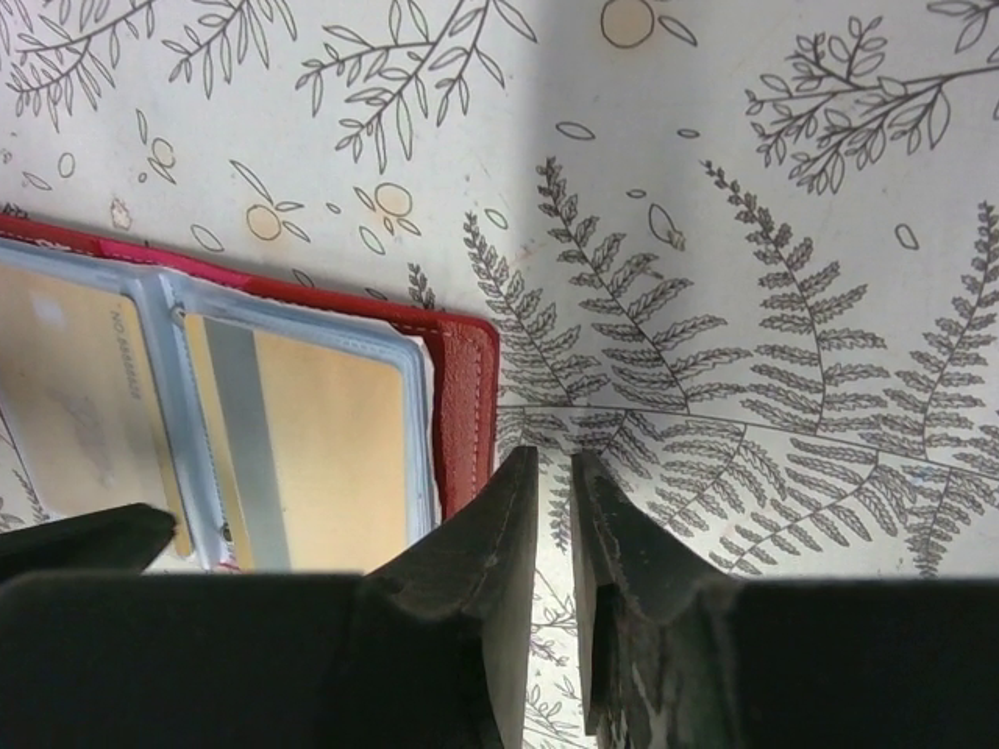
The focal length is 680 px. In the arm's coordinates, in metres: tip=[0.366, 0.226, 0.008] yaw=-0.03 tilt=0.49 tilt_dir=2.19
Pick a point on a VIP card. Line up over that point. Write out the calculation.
VIP card: at (44, 375)
Spot straight below the gripper: (558, 456)
Gap right in the image ≈ -0.140 m
Gap up in the image ≈ 0.005 m
Image right, in the arm's axes = (cos(yaw), sin(yaw)) = (cos(-0.03), sin(-0.03)) = (1.000, -0.030)
Image up, in the arm's axes = (-sin(yaw), cos(yaw)) = (0.030, 1.000)
Move = gap right · image right + gap up · image up = -0.140 · (1.000, -0.030) + 0.005 · (0.030, 1.000) = (-0.140, 0.009) m
Goal = tip + move = (0.366, 0.226) + (-0.140, 0.009) = (0.226, 0.235) m
Length of the move = √((-0.140)² + 0.009²) = 0.140 m
Already lined up (within 0.02 m)? 0.140 ≥ 0.02, so no
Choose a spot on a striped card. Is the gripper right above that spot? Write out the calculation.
Striped card: at (342, 453)
Spot straight below the gripper: (558, 456)
Gap right in the image ≈ -0.049 m
Gap up in the image ≈ -0.001 m
Image right, in the arm's axes = (cos(yaw), sin(yaw)) = (cos(-0.03), sin(-0.03)) = (1.000, -0.030)
Image up, in the arm's axes = (-sin(yaw), cos(yaw)) = (0.030, 1.000)
Move = gap right · image right + gap up · image up = -0.049 · (1.000, -0.030) + (-0.001) · (0.030, 1.000) = (-0.049, 0.000) m
Goal = tip + move = (0.366, 0.226) + (-0.049, 0.000) = (0.317, 0.226) m
Length of the move = √((-0.049)² + 0.000²) = 0.049 m
Lined up (within 0.02 m)? 0.049 ≥ 0.02, so no
